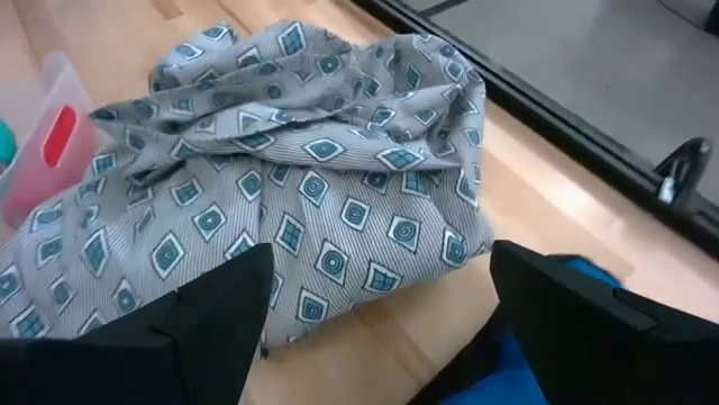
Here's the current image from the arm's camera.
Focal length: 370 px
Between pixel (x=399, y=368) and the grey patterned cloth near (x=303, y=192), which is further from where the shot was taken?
Pixel (x=399, y=368).
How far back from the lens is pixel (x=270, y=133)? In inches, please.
8.5 inches.
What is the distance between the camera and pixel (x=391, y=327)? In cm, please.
24.9 centimeters.
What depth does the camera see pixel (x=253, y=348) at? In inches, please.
3.5 inches.
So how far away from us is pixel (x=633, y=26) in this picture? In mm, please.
1935 millimeters.
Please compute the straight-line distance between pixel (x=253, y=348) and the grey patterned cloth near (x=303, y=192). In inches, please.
4.8 inches.
